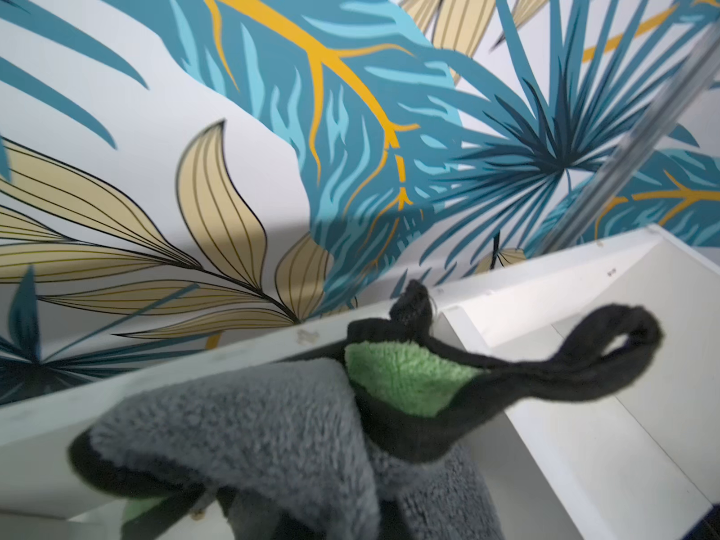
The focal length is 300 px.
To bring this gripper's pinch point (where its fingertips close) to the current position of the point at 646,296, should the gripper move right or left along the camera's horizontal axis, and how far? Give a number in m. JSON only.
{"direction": "right", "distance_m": 0.215}

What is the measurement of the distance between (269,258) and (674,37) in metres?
0.591

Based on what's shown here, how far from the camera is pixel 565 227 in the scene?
0.631 metres

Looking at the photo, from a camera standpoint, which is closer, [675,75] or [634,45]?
[634,45]

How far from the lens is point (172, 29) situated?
0.212 metres

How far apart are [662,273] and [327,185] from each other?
30.1cm

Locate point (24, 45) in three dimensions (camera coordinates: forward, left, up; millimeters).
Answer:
(186, 224, 140)

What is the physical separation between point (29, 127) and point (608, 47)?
59.8 centimetres

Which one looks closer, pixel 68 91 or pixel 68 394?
pixel 68 394

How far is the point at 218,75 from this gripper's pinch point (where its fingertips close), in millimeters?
273

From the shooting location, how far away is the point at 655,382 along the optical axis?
0.239 meters

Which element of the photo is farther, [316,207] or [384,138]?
[316,207]

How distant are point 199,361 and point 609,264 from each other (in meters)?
0.248

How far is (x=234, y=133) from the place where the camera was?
0.914 feet

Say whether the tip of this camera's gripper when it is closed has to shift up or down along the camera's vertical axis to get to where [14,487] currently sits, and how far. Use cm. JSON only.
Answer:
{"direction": "down", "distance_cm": 1.7}

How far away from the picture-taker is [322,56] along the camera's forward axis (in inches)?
10.47

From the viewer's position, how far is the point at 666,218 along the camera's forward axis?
0.517 m

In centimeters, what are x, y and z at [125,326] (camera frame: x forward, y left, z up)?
(37.8, 30.9, -7.0)

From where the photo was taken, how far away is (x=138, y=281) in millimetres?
342

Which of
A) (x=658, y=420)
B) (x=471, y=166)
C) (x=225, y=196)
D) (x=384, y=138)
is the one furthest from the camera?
(x=471, y=166)

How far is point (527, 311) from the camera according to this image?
205 millimetres

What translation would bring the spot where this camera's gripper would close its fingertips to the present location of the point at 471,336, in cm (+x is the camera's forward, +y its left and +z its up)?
(4.1, -5.5, 2.3)

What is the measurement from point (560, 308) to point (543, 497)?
0.540 ft

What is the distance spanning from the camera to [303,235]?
399mm

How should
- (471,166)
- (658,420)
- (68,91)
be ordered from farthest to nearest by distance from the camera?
(471,166)
(658,420)
(68,91)

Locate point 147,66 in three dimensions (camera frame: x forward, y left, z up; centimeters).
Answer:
(21.9, 16.3, 14.6)

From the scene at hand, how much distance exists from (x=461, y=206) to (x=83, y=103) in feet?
1.510
